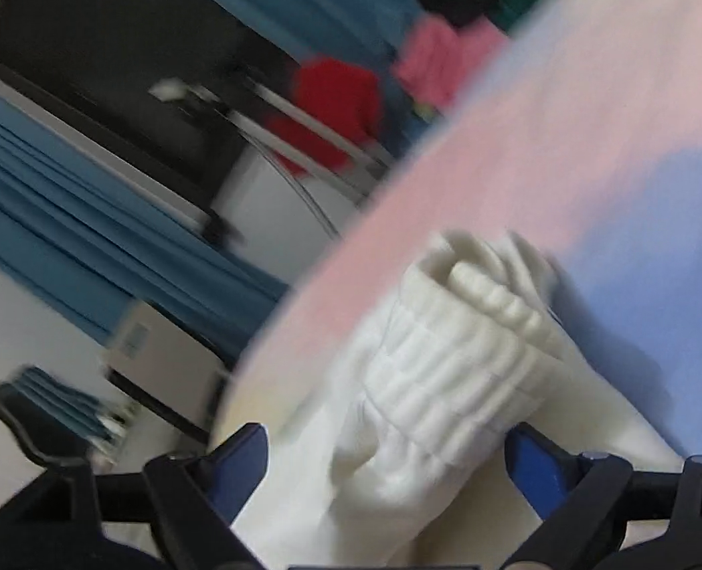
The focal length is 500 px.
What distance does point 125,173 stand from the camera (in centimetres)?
193.3

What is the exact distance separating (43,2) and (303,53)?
4.047ft

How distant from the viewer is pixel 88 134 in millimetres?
1872

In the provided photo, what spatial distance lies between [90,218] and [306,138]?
1.117 metres

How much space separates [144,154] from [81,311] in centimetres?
81.9

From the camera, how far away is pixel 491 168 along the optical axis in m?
0.392

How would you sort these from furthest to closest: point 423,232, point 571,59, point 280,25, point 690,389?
point 280,25, point 423,232, point 571,59, point 690,389

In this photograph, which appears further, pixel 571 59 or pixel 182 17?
pixel 182 17

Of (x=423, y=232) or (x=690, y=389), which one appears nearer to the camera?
(x=690, y=389)

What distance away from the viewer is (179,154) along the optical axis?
1.913 meters

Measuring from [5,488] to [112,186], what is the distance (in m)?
1.282

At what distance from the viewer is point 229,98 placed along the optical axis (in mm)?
1181

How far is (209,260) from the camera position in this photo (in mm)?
1947

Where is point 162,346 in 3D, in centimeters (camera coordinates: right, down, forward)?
(-61.9, 19.4, 155.1)

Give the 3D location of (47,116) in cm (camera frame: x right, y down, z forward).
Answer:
(-132.7, -75.2, 180.4)

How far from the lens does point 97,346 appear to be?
2261 mm

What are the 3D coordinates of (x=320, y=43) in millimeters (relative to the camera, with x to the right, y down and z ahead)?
(-106, -780, 1478)

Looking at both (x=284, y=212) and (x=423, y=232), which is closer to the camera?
(x=423, y=232)

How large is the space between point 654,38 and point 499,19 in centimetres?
89.1

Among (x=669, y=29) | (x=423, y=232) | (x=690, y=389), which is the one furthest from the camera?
(x=423, y=232)

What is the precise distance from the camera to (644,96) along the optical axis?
0.267 meters

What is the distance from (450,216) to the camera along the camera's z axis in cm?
42.2

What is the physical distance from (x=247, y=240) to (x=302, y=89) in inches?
33.49
